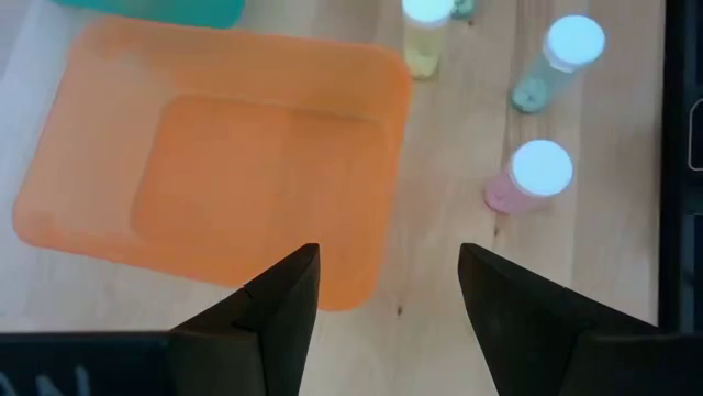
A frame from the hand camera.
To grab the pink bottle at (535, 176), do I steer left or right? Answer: right
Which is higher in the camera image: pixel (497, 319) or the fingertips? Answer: the fingertips
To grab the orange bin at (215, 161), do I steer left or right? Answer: left
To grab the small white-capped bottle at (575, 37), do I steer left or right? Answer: right
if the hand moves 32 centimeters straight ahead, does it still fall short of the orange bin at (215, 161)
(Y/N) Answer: N
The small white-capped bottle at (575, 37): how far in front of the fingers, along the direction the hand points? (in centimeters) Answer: 9.4 centimeters
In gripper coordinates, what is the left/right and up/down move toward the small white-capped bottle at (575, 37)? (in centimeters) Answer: right by 9.8 centimeters, then up by 7.2 centimeters
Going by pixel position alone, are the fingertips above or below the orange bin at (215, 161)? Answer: below
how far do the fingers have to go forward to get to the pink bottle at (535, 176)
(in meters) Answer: 0.060 meters
